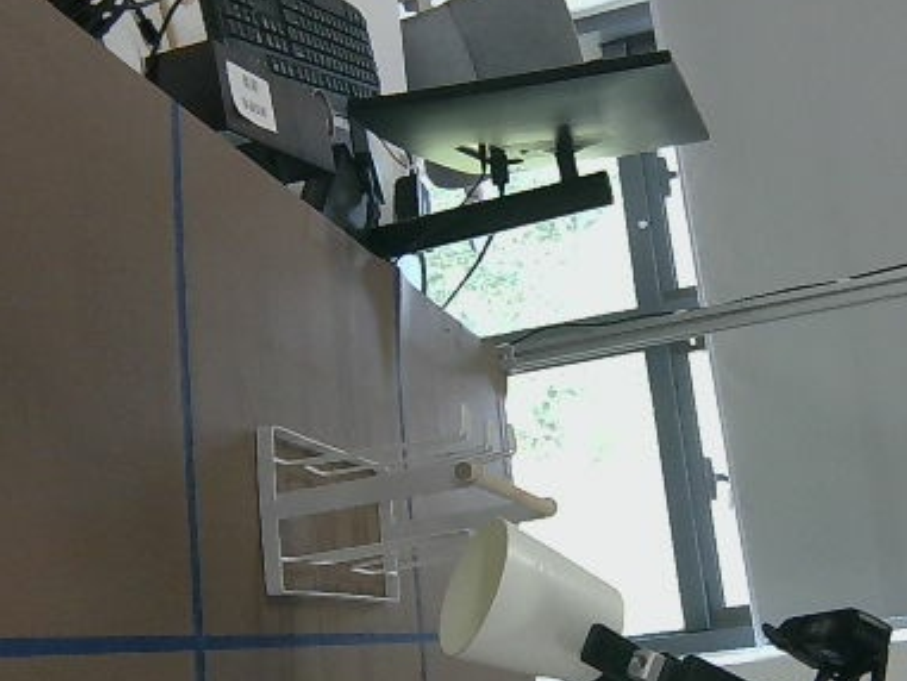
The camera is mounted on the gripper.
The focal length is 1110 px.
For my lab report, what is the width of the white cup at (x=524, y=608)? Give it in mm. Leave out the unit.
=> 89
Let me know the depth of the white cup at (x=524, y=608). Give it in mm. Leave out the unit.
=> 644
